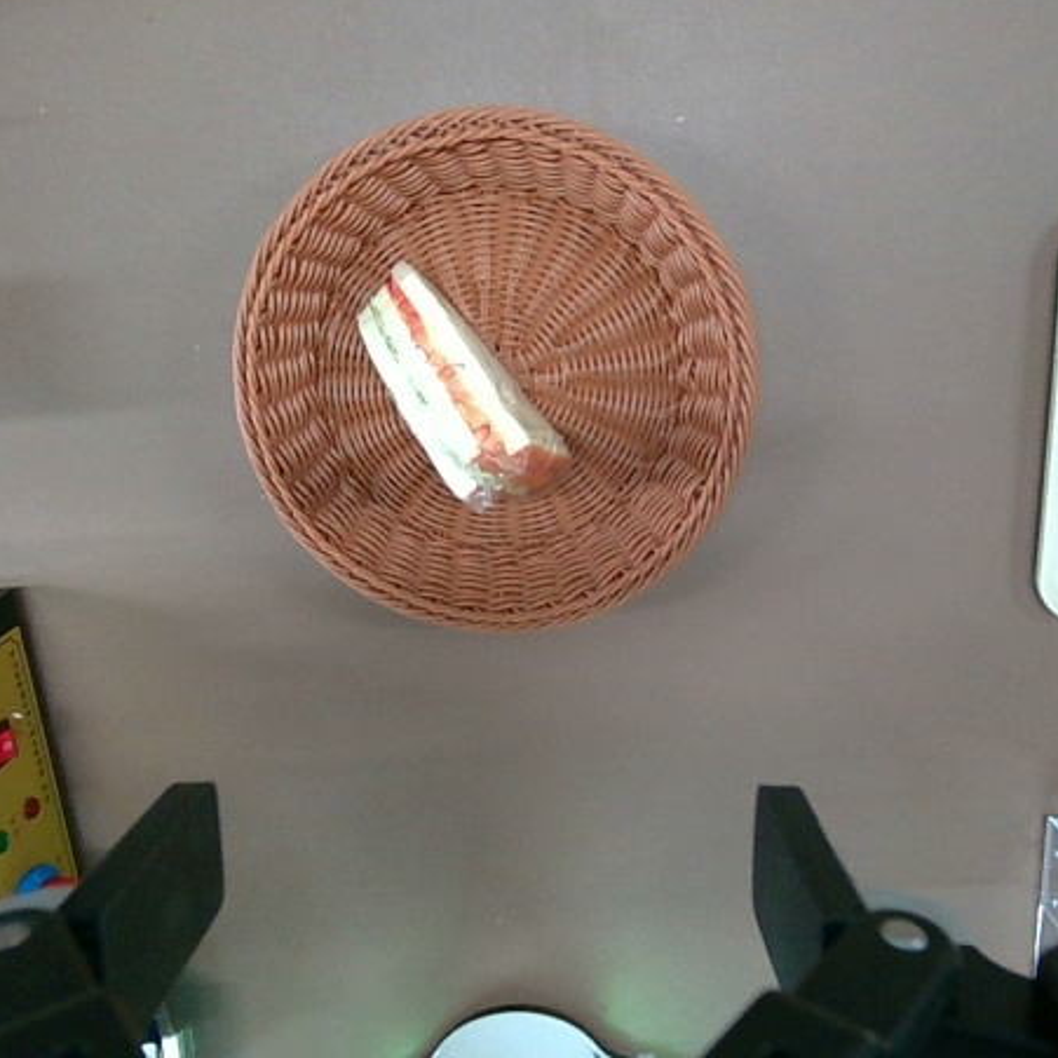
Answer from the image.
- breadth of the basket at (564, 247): 0.289 m
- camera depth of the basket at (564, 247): 0.527 m
